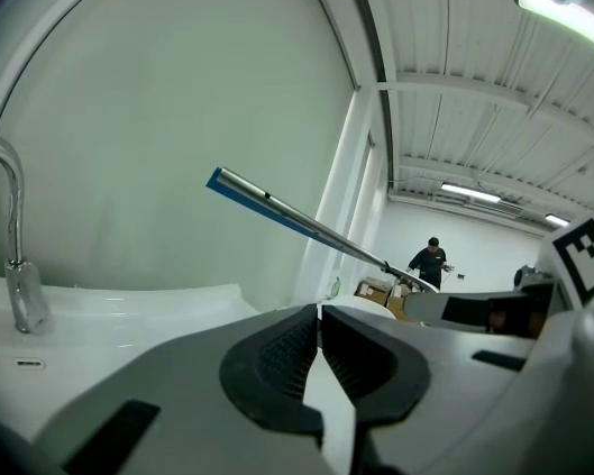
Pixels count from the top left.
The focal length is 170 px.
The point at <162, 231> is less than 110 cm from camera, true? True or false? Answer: true
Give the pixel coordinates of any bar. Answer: <297, 221>
